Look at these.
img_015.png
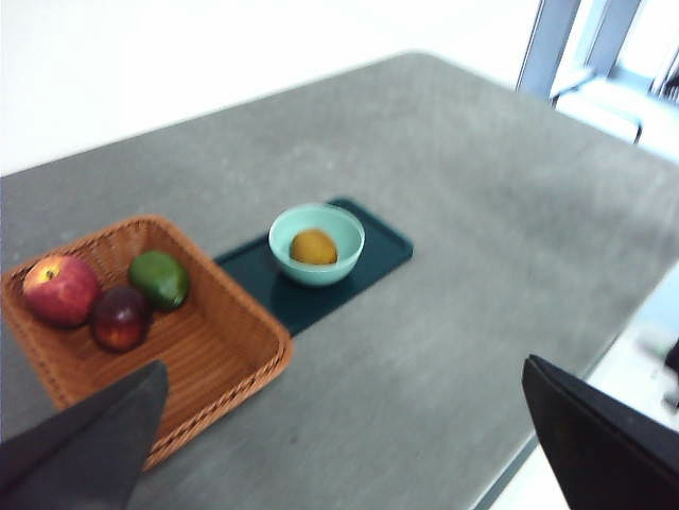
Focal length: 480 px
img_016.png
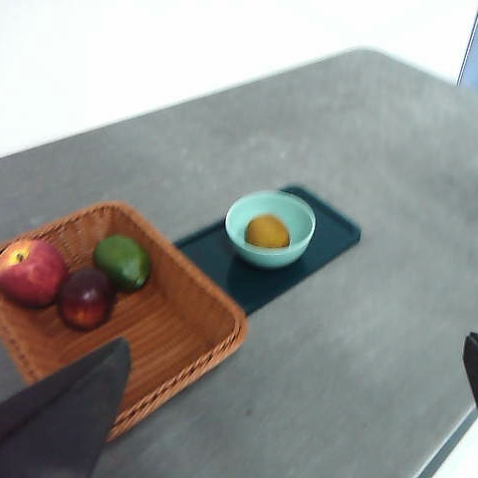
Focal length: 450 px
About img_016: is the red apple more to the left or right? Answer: Left.
